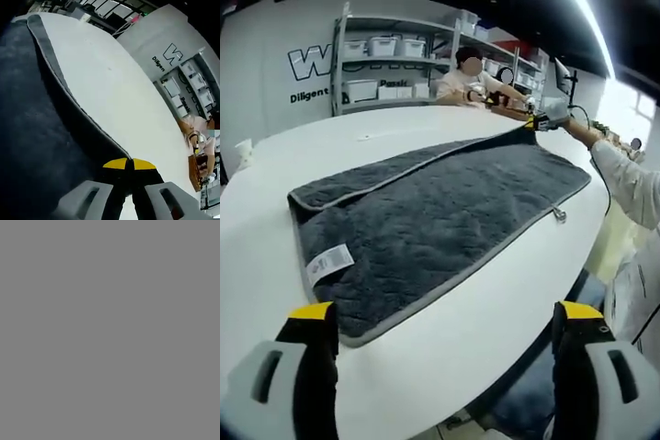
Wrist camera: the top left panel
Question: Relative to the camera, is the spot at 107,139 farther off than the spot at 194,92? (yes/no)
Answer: no

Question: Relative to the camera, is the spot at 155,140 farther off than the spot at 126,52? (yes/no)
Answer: no

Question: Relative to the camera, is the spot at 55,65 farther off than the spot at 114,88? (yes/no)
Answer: no

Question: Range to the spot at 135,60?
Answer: 234.7 cm

